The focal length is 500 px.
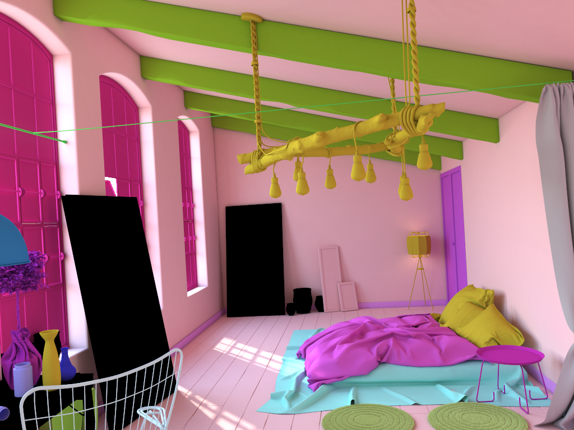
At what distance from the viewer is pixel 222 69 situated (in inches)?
253

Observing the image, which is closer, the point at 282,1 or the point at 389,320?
the point at 282,1

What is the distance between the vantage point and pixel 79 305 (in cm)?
486

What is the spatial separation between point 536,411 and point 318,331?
4011 millimetres

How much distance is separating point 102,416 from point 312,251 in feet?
18.9

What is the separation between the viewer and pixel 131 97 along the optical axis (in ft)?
22.0

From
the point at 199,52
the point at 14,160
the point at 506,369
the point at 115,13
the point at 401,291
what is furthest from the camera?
the point at 401,291

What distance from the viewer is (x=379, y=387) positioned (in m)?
5.29

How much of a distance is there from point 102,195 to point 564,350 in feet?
15.8

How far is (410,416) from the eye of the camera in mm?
4433

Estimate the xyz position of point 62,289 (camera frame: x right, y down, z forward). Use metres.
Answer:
(-2.18, 0.67, 4.84)

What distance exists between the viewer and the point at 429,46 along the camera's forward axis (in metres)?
4.19

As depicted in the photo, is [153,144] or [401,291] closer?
[153,144]

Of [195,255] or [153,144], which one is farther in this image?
[195,255]

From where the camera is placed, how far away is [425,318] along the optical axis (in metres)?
6.76

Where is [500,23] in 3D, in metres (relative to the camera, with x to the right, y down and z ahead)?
(1.50, -1.39, 3.49)

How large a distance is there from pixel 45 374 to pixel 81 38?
11.2 feet

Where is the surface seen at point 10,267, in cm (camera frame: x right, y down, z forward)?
(-182, 31, 328)

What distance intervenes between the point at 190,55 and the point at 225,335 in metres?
4.48

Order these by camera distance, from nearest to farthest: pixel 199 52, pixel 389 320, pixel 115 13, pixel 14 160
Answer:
1. pixel 14 160
2. pixel 115 13
3. pixel 199 52
4. pixel 389 320

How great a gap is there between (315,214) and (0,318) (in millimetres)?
6758

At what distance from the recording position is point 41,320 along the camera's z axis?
14.7 feet

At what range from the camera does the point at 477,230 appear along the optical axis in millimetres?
7270
